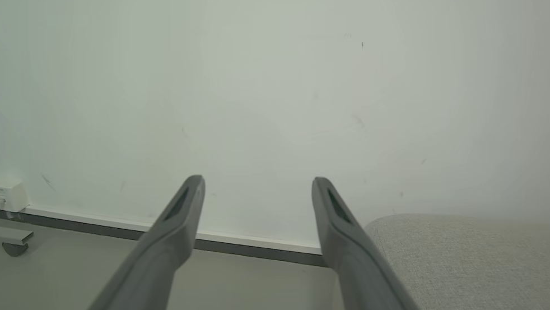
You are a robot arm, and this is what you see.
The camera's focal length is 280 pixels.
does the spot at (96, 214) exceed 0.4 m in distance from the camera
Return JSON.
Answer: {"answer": true}
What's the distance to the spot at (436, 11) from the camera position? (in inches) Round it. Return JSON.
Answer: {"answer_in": 21}
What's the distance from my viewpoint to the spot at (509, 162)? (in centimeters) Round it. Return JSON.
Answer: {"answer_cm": 63}
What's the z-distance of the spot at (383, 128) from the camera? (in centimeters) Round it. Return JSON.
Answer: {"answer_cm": 63}
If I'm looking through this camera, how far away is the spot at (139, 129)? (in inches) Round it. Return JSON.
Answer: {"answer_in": 28}
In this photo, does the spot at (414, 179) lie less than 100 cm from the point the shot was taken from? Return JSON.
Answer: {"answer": true}
